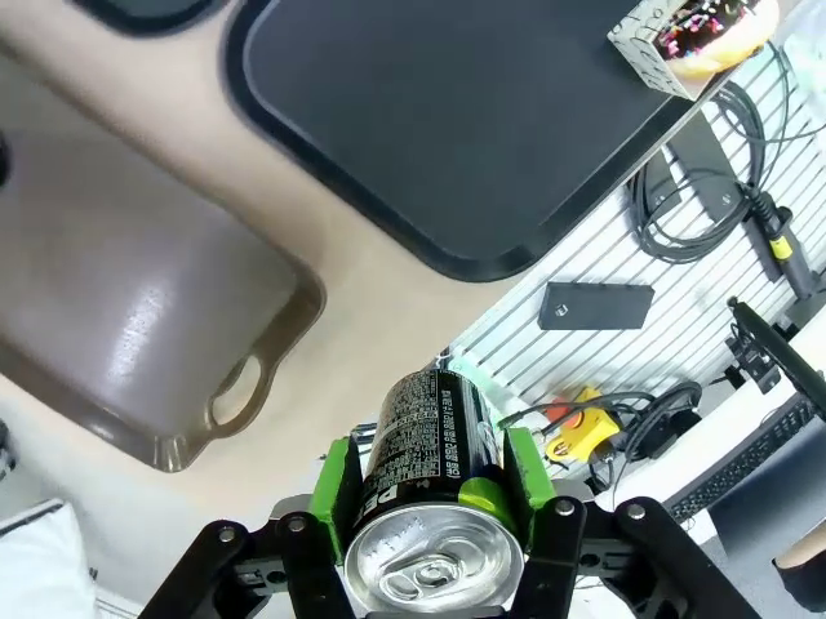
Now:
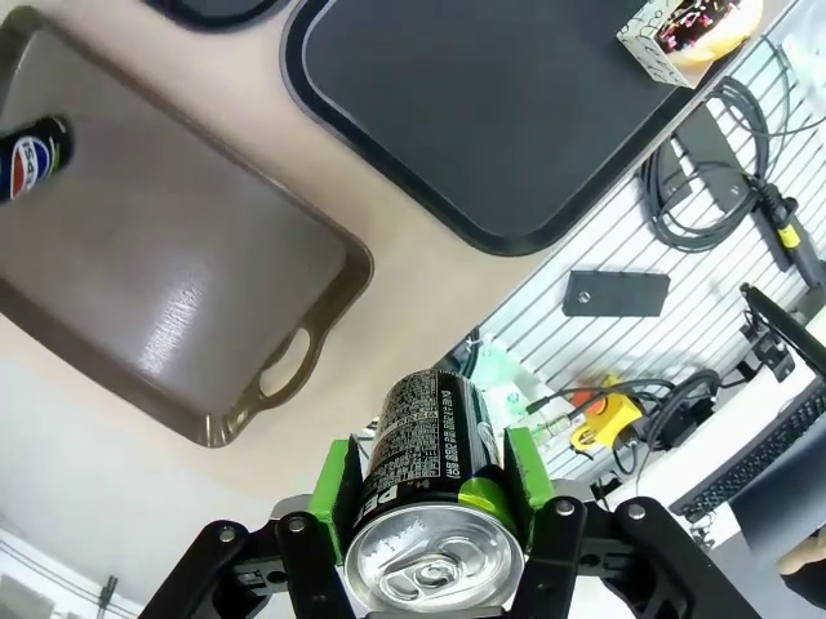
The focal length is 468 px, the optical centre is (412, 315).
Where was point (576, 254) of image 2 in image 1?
[554, 265]
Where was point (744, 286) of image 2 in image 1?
[731, 301]
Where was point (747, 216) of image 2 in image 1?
[738, 225]
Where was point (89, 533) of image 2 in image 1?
hidden
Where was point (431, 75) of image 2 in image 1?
[390, 81]
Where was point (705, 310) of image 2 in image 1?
[689, 321]
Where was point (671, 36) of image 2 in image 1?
[673, 41]
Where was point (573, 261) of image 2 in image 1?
[550, 272]
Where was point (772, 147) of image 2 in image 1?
[767, 154]
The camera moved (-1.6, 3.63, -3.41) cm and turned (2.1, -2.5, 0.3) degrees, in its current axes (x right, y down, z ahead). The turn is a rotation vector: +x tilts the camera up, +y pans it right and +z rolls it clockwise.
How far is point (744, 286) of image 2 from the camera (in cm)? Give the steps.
In image 1: (731, 301)
Lens distortion: too large to triangulate
Depth by eye ≈ 51.2 cm
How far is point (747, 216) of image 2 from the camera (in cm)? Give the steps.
In image 1: (738, 225)
Lens distortion: too large to triangulate
Depth by eye ≈ 54.1 cm
